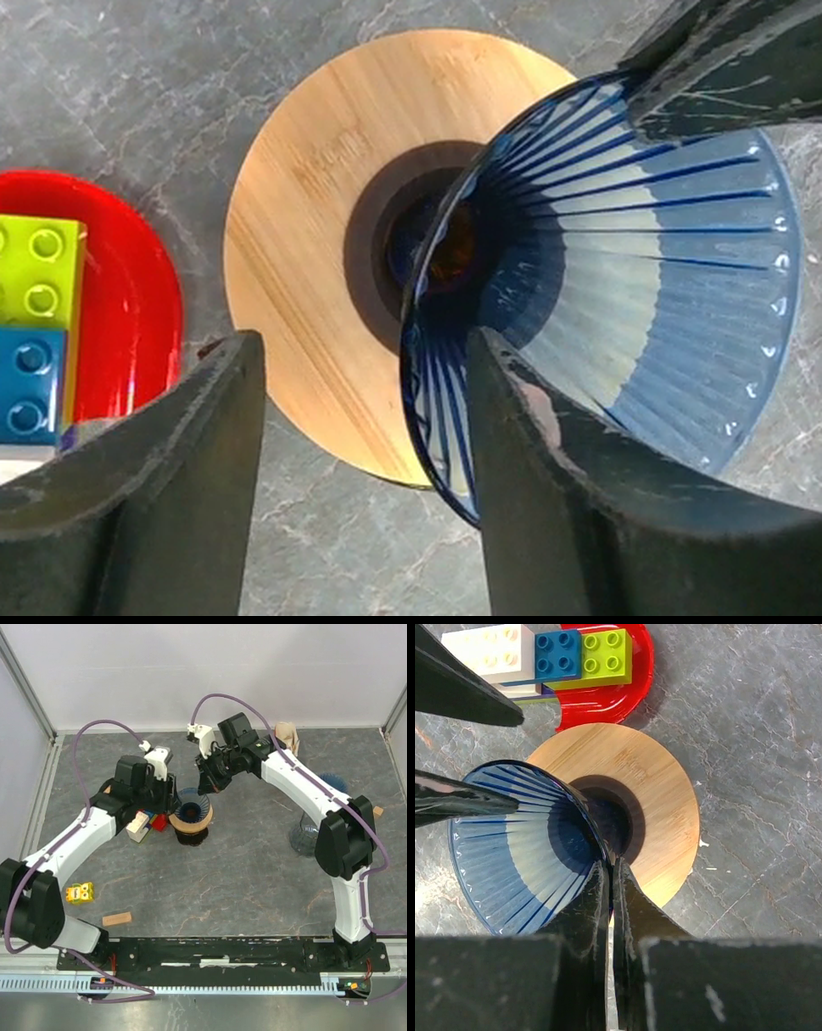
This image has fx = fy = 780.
From the hand's current position, the red plate at pixel (x=120, y=284) is to the left.
The estimated depth of the red plate at pixel (x=120, y=284) from the camera is 0.25 metres.
